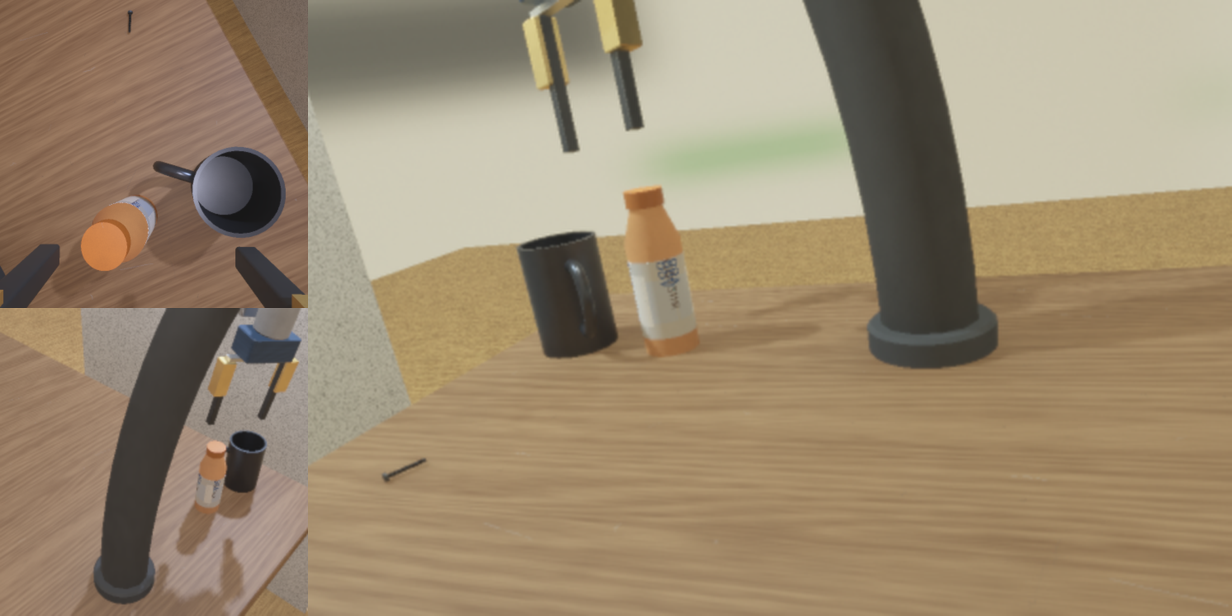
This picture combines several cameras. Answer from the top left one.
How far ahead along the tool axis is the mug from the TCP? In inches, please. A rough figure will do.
6 in.
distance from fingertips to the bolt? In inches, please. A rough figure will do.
11 in.
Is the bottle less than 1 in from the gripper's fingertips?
No.
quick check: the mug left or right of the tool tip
Right.
